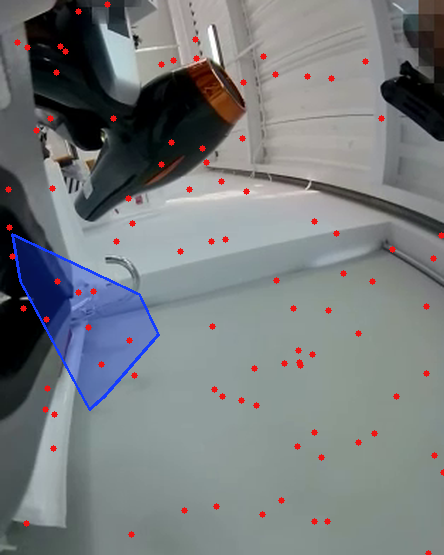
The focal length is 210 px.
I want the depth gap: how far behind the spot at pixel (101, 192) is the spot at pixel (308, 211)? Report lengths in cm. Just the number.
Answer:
129.1
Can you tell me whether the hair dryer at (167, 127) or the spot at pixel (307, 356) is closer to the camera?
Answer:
hair dryer at (167, 127)
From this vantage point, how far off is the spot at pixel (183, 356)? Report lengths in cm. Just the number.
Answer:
69.1
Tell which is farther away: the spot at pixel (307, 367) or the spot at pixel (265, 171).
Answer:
spot at pixel (265, 171)
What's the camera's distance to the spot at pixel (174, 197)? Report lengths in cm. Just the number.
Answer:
231.0
